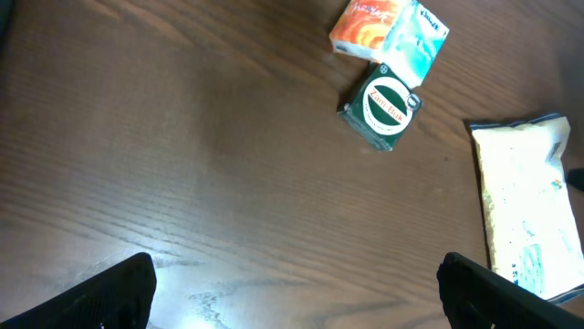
[request] Figure out whether the packet @ column 381, row 110 lies left or right of the hand.
[reply] right
[request] Tool tip moves 8.5 cm along its heading. Still short of the packet @ column 381, row 110 afterwards? Write 1 for yes and 0 for no.
[reply] 1
